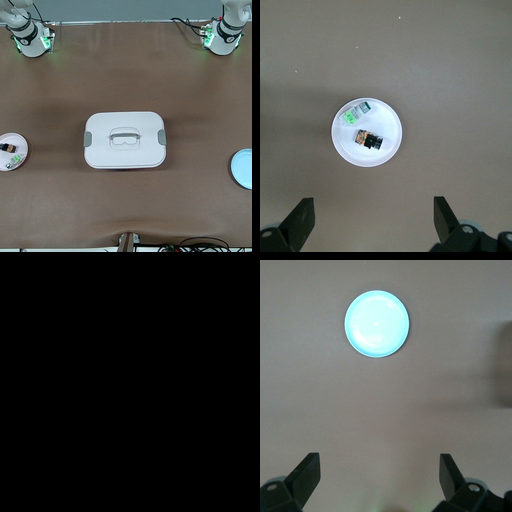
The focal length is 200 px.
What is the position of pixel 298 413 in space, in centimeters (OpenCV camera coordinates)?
(-28.3, 9.0, 66.7)

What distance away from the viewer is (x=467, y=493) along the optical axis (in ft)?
0.327

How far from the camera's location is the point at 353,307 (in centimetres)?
58.7

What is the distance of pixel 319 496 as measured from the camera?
2.327 feet

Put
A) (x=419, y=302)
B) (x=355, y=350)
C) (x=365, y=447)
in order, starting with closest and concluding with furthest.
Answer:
(x=419, y=302), (x=355, y=350), (x=365, y=447)

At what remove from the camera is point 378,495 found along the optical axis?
68.7cm

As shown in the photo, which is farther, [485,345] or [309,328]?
[309,328]

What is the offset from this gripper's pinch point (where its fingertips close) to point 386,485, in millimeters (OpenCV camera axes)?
(8, 271, 514)

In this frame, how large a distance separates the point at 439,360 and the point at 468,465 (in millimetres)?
347

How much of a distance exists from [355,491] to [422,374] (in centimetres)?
45.8

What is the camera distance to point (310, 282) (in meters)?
0.599

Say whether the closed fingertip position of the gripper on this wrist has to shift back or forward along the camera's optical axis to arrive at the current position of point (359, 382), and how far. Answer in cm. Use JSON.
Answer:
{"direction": "forward", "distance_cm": 46.8}

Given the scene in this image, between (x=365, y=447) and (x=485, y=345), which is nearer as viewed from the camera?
(x=485, y=345)

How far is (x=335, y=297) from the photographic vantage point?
59.9cm

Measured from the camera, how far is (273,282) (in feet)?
1.997

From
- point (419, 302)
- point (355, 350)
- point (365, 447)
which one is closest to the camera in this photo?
point (419, 302)

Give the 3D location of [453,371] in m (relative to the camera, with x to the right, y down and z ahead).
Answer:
(0.201, -0.044, 0.599)

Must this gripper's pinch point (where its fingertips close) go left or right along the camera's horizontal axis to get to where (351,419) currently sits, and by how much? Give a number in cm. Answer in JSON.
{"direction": "left", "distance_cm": 10.4}

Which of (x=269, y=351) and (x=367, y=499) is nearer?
(x=269, y=351)

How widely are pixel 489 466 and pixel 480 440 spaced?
0.093 meters

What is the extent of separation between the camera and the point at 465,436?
2.055ft

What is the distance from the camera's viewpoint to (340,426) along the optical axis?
0.660 m

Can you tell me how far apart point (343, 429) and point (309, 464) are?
0.542 m

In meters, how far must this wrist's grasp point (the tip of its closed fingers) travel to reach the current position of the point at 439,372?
0.481

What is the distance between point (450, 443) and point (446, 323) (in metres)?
0.365

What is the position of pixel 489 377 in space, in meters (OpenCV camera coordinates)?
(0.306, -0.024, 0.592)

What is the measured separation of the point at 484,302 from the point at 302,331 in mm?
538
